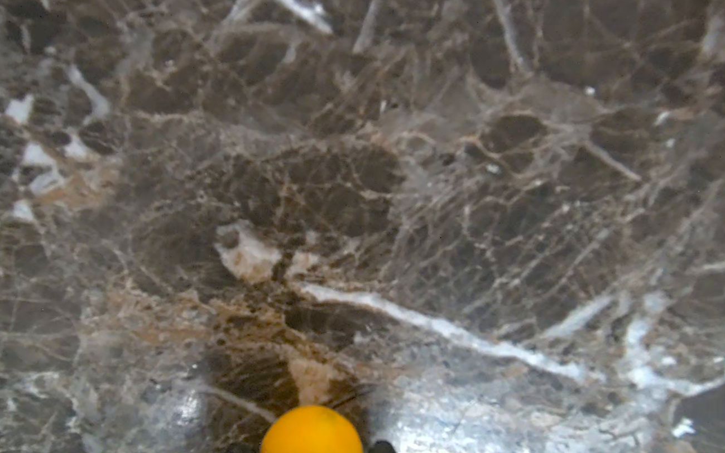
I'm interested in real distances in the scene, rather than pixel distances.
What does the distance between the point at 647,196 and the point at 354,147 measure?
0.078m

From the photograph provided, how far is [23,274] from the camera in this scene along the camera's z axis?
8.3 centimetres

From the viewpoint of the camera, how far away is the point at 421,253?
101mm

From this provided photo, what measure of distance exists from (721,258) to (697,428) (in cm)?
4.5

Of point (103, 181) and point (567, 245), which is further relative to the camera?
point (567, 245)

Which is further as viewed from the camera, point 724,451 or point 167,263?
point 724,451

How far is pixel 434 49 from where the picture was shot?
99mm

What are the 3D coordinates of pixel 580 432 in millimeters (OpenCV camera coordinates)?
(60, 54, 111)

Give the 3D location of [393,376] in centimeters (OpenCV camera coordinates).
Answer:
(0.8, 3.8, 10.1)

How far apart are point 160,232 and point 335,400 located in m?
0.062

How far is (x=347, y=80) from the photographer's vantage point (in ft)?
0.313

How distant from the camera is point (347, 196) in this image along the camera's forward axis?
0.317ft

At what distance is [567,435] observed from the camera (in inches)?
4.36

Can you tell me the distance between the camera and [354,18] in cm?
9.5

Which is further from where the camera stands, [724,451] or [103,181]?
[724,451]

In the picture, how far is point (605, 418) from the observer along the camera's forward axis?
0.112 metres

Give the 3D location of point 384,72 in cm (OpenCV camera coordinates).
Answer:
(0.5, -3.5, 9.7)

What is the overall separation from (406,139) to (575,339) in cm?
6.8

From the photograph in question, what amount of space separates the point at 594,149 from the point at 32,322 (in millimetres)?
151

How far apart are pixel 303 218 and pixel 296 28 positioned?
0.043m

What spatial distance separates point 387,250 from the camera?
0.099m
